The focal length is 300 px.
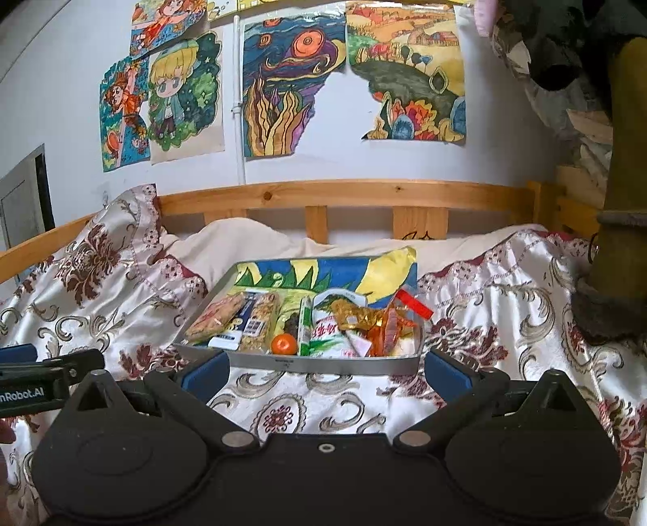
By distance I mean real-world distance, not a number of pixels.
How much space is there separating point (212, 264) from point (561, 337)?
0.620 metres

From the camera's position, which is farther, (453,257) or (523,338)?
(453,257)

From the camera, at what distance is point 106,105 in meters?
0.676

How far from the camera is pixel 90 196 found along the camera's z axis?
823mm

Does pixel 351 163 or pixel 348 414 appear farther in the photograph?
pixel 351 163

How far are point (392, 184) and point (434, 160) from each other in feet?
0.435

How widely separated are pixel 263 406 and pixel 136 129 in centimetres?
86.4

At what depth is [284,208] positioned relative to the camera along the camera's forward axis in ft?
2.161

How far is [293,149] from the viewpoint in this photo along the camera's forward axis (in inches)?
26.11

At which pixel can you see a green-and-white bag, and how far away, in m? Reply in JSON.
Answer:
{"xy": [328, 334], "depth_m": 0.408}

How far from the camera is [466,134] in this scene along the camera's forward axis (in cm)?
57.3

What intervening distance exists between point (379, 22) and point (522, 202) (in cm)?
52.2

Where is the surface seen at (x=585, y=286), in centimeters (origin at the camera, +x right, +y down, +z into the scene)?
(28.0, 0.7, 23.8)

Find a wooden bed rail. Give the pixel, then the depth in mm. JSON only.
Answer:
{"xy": [344, 190], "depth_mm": 615}

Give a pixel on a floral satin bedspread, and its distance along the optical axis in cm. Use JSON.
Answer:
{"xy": [526, 291], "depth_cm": 36.4}

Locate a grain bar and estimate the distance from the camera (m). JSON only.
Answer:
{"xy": [259, 324], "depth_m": 0.428}

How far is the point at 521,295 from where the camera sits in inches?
14.58

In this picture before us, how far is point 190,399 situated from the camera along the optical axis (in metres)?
0.070

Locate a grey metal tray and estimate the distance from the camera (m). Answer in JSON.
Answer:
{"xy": [324, 366], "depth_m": 0.365}

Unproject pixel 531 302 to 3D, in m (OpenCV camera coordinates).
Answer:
(0.279, 0.031, 0.345)

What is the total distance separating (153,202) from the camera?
661 mm

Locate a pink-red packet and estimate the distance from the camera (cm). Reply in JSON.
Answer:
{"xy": [214, 318], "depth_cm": 42.4}

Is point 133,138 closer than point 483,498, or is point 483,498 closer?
point 483,498
